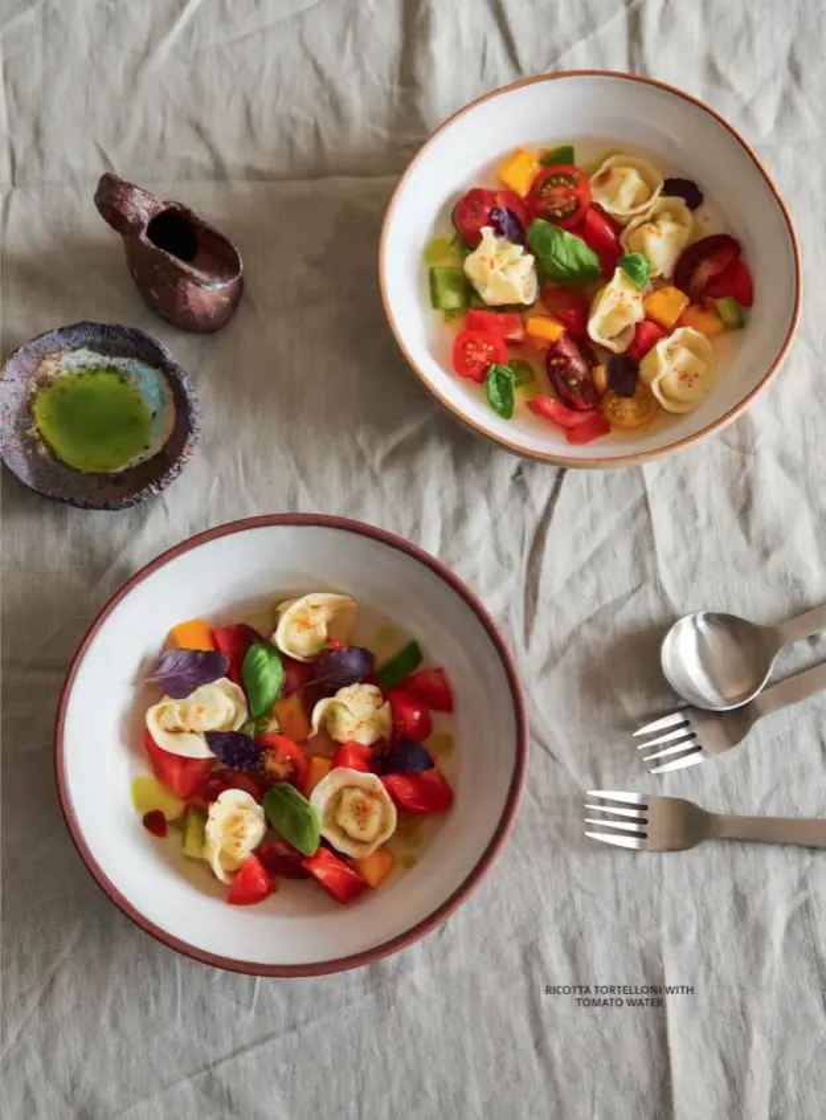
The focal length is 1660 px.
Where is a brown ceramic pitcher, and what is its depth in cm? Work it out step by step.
Location: (174, 256)
Opposite edges: (101, 176), (229, 319)
Span in pixels = sqrt((229 - 101)^2 + (319 - 176)^2) = 192 px
Actual span: about 9.0 cm
Depth = focal length * actual span / span in pixels = 1660 * 9.0 / 192 = 77.8 cm
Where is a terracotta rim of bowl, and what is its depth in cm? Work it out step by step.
Location: (479, 863)
Opposite edges: (170, 947), (436, 561)
Span in pixels = sqrt((436 - 170)^2 + (947 - 561)^2) = 469 px
Actual span: about 19.9 cm
Depth = focal length * actual span / span in pixels = 1660 * 19.9 / 469 = 70.4 cm
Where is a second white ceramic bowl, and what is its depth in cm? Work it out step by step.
Location: (621, 126)
Opposite edges: (391, 209), (800, 273)
Span in pixels = sqrt((800 - 391)^2 + (273 - 209)^2) = 414 px
Actual span: about 19.9 cm
Depth = focal length * actual span / span in pixels = 1660 * 19.9 / 414 = 79.8 cm
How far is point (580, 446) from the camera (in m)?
0.778
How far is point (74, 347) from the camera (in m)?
0.789
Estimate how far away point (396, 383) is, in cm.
80.5
